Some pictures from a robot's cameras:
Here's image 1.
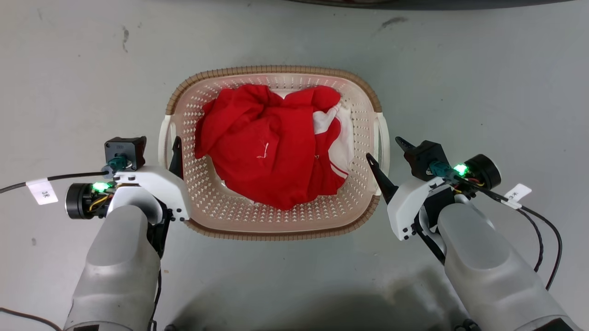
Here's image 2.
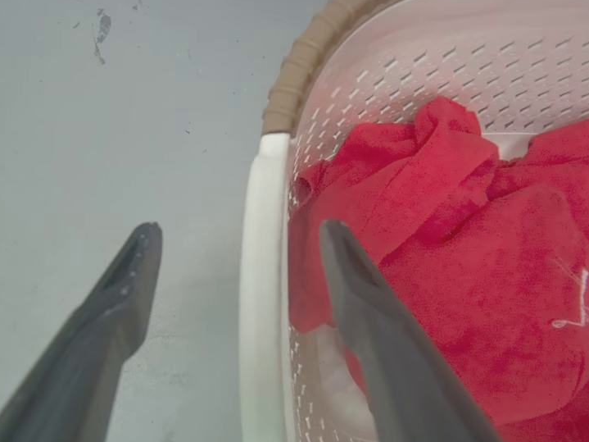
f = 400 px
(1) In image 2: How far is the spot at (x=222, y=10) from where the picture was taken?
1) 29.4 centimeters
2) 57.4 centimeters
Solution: 1)
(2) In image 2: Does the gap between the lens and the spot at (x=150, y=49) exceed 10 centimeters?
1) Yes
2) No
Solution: 1)
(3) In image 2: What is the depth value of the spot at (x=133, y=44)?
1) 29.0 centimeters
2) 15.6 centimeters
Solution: 1)
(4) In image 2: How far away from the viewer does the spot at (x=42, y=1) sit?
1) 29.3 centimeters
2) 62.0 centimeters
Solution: 1)
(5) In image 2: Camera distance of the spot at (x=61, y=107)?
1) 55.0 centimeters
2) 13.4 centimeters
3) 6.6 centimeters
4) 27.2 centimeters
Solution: 4)
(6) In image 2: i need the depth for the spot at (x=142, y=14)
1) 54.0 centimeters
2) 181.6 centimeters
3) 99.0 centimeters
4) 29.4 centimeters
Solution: 4)
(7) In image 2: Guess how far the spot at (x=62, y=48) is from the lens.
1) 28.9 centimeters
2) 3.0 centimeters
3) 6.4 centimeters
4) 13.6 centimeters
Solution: 1)
